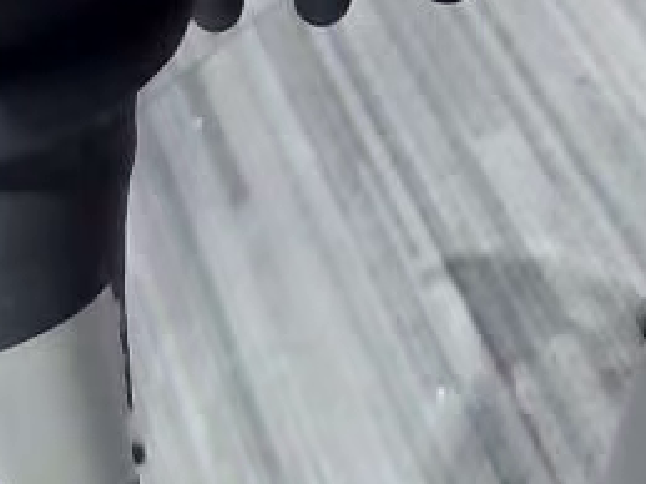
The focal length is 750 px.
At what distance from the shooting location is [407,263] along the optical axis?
66.7 cm

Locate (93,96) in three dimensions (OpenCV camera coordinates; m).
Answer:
(-0.019, -0.012, 0.059)

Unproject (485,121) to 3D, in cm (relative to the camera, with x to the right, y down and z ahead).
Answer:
(13.5, -10.5, 65.4)

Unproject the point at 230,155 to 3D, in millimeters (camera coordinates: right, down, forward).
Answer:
(-93, -89, 753)

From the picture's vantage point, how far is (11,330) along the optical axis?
6.9 centimetres

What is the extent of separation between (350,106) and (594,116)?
0.676 feet

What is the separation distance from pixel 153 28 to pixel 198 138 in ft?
2.38

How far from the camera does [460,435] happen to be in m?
0.63

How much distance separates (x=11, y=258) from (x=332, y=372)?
628 millimetres

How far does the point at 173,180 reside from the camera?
779 mm

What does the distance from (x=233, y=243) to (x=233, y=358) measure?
10.9 centimetres

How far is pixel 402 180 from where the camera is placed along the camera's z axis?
0.68 metres

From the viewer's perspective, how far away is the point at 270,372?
2.320 ft

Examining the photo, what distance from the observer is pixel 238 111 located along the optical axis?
0.76 metres

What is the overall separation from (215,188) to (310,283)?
0.14 metres

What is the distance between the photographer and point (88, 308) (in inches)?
2.98

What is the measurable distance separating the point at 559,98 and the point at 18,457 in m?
0.62

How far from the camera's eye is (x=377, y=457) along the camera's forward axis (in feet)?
2.16
